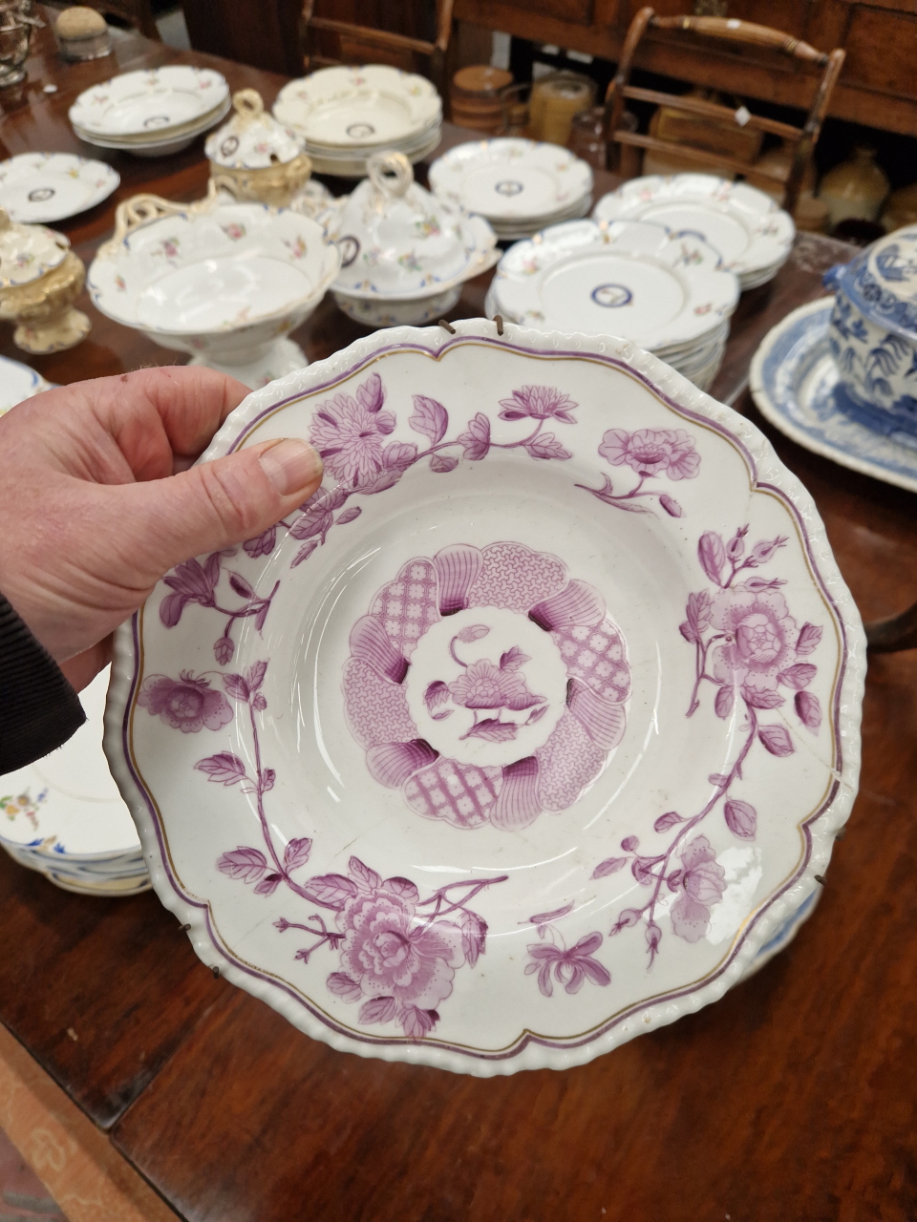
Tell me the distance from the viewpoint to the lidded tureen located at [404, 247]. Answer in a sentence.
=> Judging by eye, the lidded tureen located at [404, 247] is 38.5 in from the camera.
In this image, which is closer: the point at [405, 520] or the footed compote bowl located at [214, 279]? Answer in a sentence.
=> Of the point at [405, 520] and the footed compote bowl located at [214, 279], the shallower in depth is the point at [405, 520].
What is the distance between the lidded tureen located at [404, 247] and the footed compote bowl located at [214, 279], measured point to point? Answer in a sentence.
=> The distance separating the lidded tureen located at [404, 247] and the footed compote bowl located at [214, 279] is roughly 8.1 in.
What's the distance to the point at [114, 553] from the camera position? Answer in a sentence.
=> The range from the camera to the point at [114, 553] is 22.9 in.
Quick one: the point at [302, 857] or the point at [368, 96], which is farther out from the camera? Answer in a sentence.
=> Seen from the camera, of the point at [368, 96] and the point at [302, 857] the further one is the point at [368, 96].
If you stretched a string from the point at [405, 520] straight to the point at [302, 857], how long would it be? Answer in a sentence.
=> distance from the point at [405, 520] to the point at [302, 857] is roughly 9.5 in
